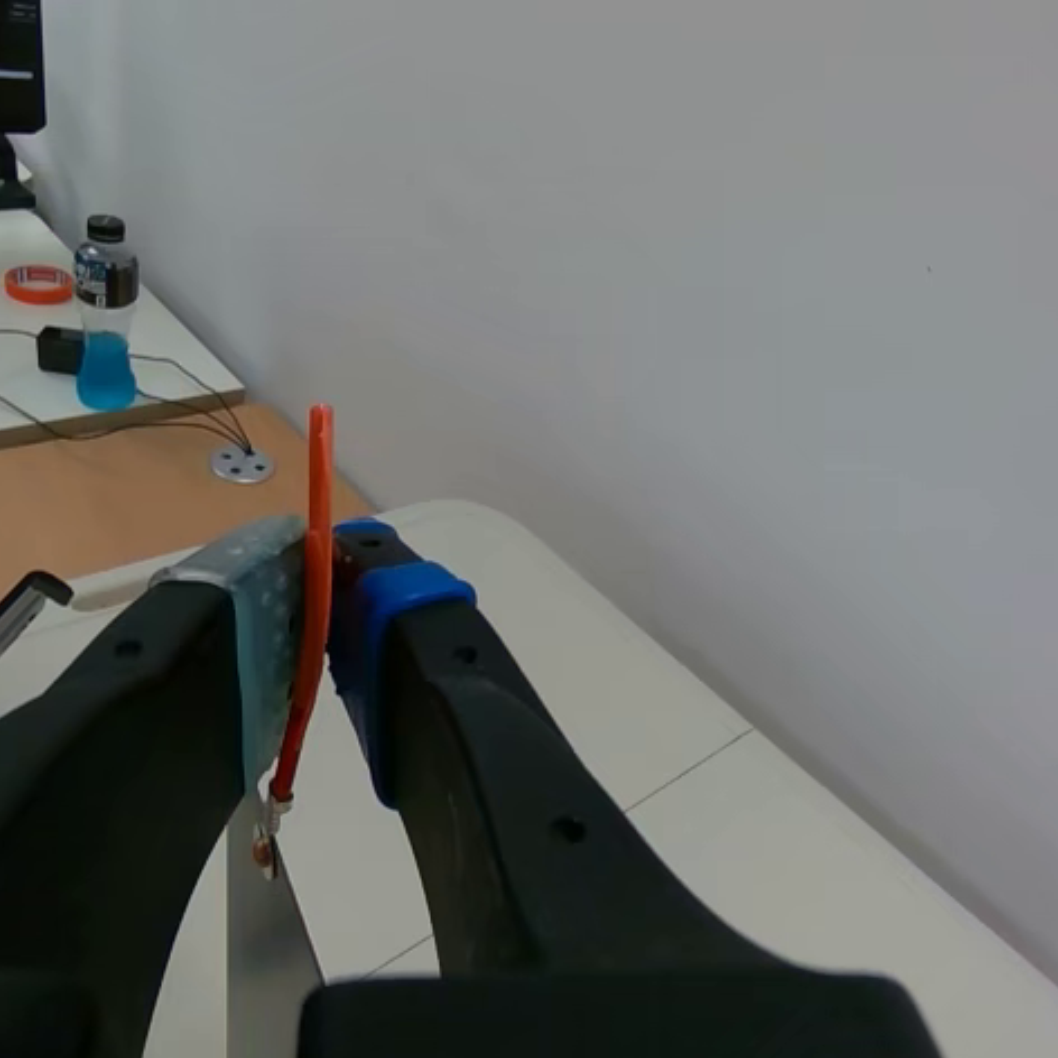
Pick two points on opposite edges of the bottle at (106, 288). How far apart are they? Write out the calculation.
Physical size ≈ 22.2 cm
Opposite edges: (106, 216), (106, 409)
Apparent size = 409 − 216 = 193 px
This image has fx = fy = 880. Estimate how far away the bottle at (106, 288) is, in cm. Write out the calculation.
Depth = focal length × physical size / apparent size = 880 × 22.2 / 193 = 101.2 cm
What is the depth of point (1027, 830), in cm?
54.6
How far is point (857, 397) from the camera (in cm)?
56.5
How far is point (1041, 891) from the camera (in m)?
0.548
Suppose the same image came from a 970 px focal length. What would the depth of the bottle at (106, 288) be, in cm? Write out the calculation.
Depth = focal length × physical size / apparent size = 970 × 22.2 / 193 = 111.6 cm
